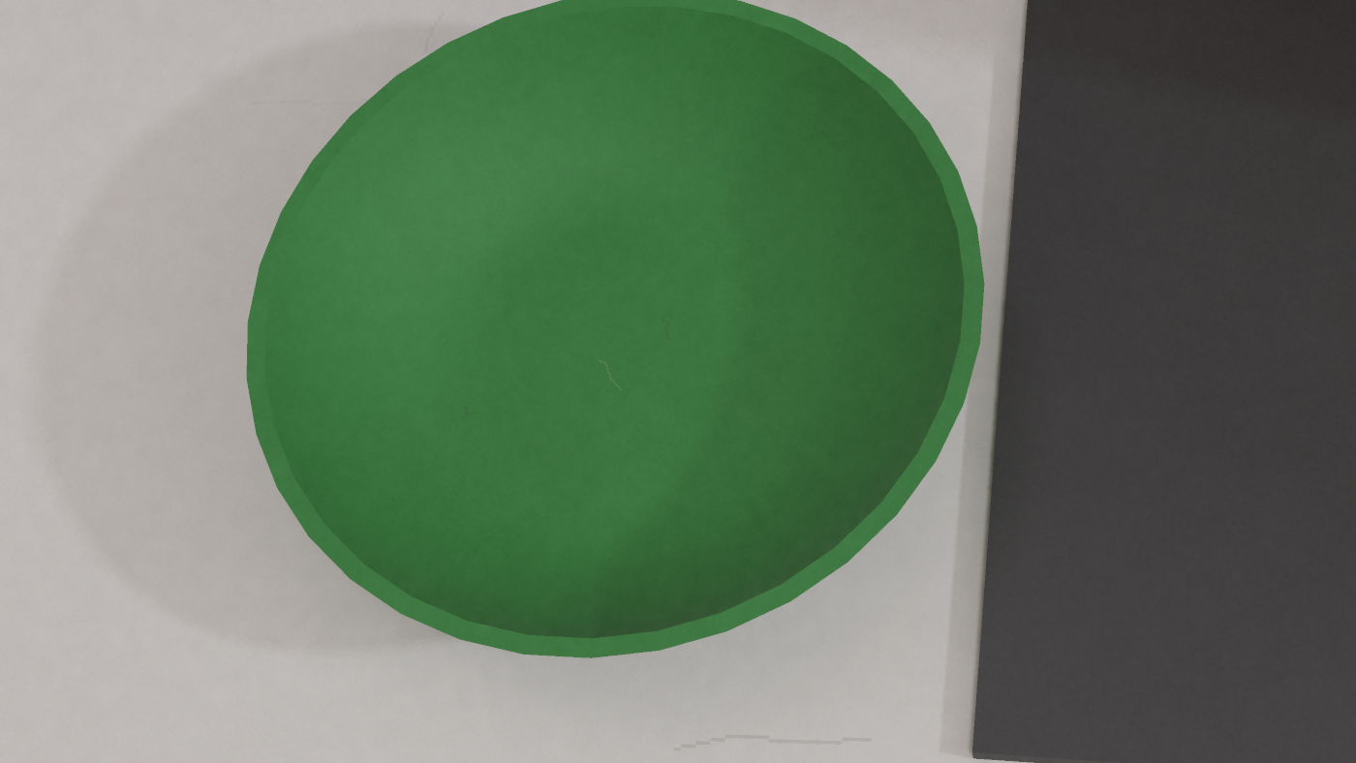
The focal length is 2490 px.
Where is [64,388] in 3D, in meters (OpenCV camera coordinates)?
(-0.103, 0.001, 0.420)

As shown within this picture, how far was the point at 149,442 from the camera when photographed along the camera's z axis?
1.353ft

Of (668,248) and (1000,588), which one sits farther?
(668,248)

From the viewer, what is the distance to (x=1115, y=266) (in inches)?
15.53

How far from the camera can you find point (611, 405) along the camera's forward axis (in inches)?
15.63

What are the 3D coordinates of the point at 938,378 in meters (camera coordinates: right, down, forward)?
(0.039, -0.001, 0.371)

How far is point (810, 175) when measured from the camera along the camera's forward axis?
40.3 cm

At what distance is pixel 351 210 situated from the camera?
1.326 ft

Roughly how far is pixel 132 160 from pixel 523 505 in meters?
0.10

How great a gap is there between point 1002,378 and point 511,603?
3.33 inches

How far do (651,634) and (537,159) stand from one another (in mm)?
95

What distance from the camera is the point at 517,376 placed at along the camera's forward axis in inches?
15.83

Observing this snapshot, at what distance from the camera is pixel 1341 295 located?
38.6 cm

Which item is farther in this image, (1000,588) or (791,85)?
(791,85)

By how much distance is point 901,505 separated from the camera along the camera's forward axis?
1.177ft

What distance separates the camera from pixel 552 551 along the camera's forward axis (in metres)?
0.39

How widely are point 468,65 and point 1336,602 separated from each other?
161mm

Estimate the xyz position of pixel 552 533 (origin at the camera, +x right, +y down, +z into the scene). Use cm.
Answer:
(-2.0, 2.4, 38.8)

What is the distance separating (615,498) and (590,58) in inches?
2.93

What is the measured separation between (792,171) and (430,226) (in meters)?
0.06
